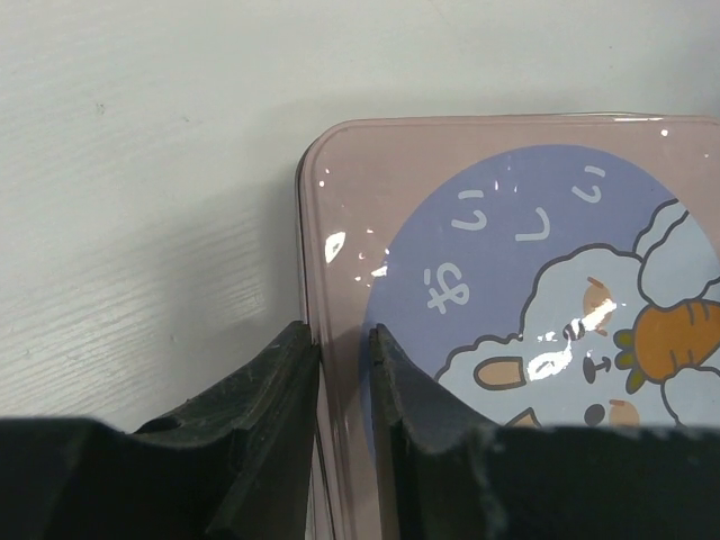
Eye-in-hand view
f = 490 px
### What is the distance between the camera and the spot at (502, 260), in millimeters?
about 166 millimeters

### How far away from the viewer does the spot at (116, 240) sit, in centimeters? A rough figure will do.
about 19 centimeters

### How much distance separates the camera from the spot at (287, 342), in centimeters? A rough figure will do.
about 12 centimeters

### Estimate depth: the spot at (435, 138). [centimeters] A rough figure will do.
about 16 centimeters

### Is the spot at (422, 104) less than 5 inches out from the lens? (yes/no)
no

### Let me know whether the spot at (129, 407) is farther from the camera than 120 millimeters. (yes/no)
yes

